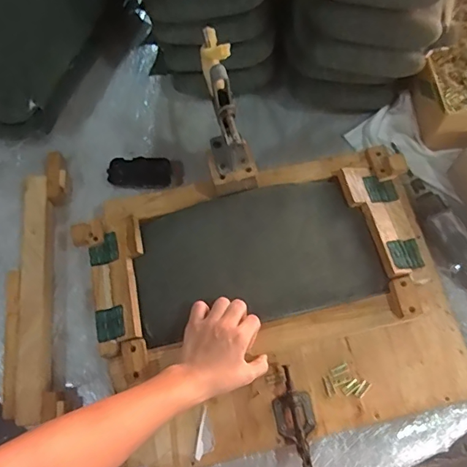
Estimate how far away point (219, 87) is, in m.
0.545
